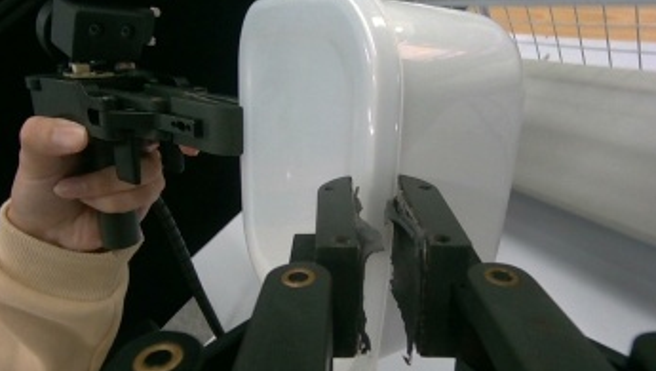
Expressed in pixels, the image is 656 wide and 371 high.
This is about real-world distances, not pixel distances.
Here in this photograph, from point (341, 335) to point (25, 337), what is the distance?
1.034ft

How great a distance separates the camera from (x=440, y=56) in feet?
0.42

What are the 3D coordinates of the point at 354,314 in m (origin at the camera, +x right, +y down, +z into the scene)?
(0.005, 0.023, 0.074)

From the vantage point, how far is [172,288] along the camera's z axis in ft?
4.81

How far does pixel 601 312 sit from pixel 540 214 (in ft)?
0.30

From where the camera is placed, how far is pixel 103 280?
30.5 cm

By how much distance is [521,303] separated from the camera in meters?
0.06

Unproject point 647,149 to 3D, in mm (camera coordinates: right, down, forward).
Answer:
(246, -28, 309)

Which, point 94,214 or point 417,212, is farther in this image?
point 94,214

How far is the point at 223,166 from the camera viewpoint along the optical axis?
1.32 m

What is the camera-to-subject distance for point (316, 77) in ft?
0.47

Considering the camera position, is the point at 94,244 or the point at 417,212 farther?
the point at 94,244

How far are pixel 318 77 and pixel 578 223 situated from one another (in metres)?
0.27

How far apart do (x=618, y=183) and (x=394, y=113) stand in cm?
28.7

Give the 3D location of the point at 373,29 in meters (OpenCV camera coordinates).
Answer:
(0.012, -0.039, 0.104)

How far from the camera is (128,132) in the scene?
0.664 feet

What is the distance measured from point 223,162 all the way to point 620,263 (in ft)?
3.85

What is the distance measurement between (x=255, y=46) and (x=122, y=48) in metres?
0.12

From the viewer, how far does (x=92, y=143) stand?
0.25 meters

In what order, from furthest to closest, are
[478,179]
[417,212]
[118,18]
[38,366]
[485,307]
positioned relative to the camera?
[38,366]
[118,18]
[478,179]
[417,212]
[485,307]

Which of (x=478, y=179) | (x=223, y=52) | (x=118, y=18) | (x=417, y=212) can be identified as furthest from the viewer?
(x=223, y=52)

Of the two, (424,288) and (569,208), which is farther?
(569,208)

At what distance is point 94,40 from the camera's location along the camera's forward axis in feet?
0.79
